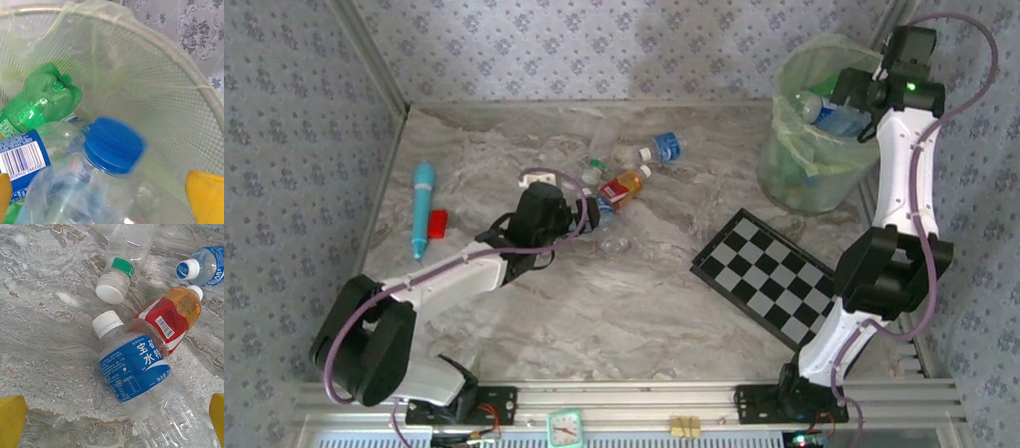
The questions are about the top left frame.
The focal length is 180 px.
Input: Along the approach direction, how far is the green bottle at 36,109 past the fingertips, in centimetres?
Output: About 10.6 centimetres.
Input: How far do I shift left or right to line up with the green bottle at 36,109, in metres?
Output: Left by 0.065 metres.
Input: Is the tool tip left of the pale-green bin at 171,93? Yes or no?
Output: Yes.
